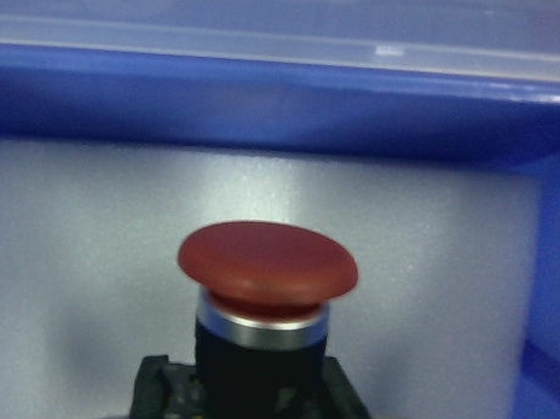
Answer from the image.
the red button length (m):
0.041
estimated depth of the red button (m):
0.124
